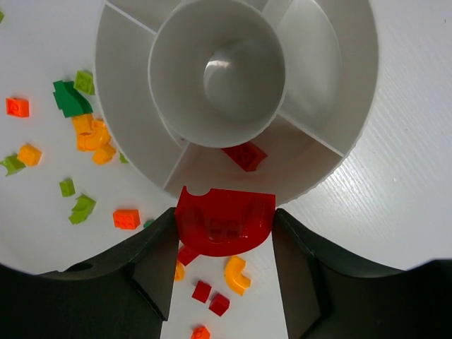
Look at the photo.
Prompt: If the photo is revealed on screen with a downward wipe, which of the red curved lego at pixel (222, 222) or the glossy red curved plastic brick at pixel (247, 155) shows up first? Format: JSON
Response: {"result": "the glossy red curved plastic brick"}

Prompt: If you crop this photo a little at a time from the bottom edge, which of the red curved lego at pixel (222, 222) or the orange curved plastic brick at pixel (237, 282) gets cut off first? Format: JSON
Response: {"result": "the orange curved plastic brick"}

